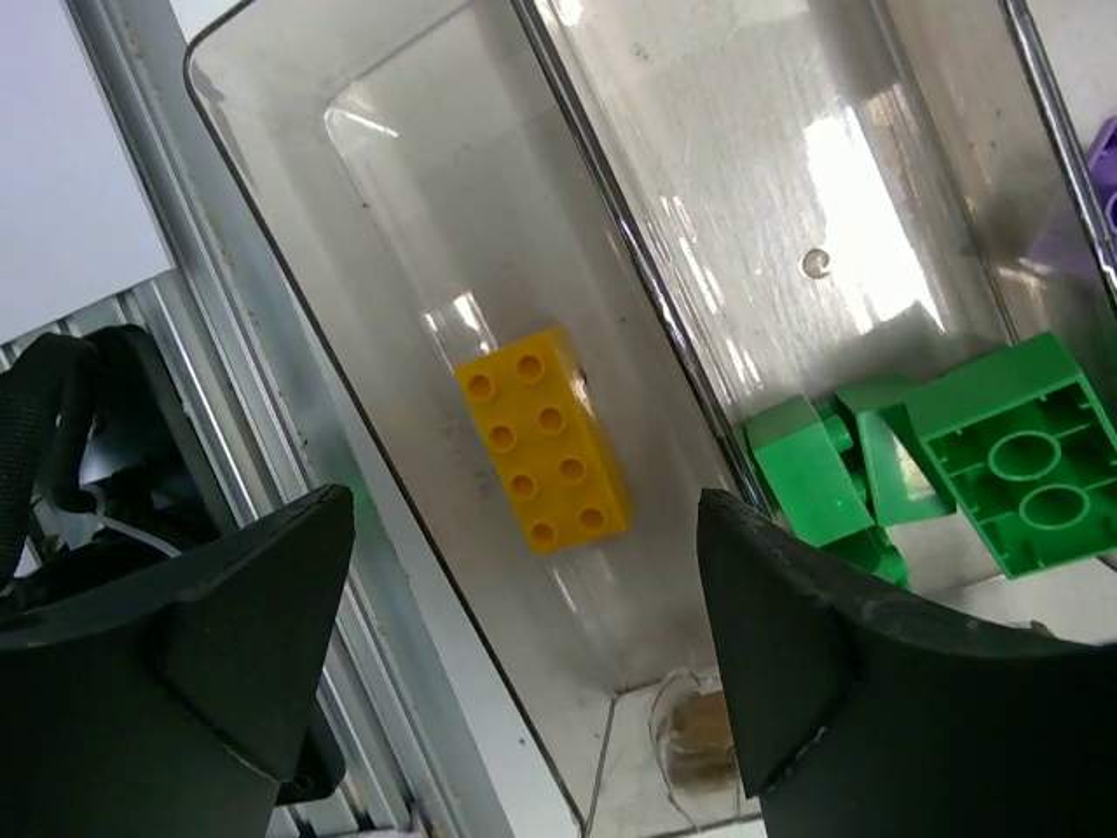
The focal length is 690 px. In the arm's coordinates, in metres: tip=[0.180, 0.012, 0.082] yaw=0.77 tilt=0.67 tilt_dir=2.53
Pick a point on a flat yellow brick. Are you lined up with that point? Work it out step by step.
Flat yellow brick: at (543, 440)
Spot straight below the gripper: (555, 443)
Offset right in the picture ≈ -0.004 m
Offset up in the picture ≈ 0.001 m
Picture right, in the arm's axes = (cos(yaw), sin(yaw)) = (cos(0.77), sin(0.77)) = (0.718, 0.696)
Picture up, in the arm's axes = (-sin(yaw), cos(yaw)) = (-0.696, 0.718)
Move = offset right × picture right + offset up × picture up = -0.004 × (0.718, 0.696) + 0.001 × (-0.696, 0.718) = (-0.004, -0.002) m
Target = tip + move = (0.180, 0.012) + (-0.004, -0.002) = (0.176, 0.010) m
Distance to move = √((-0.004)² + (-0.002)²) = 0.004 m
Lined up (within 0.02 m)? 0.004 < 0.02, so yes
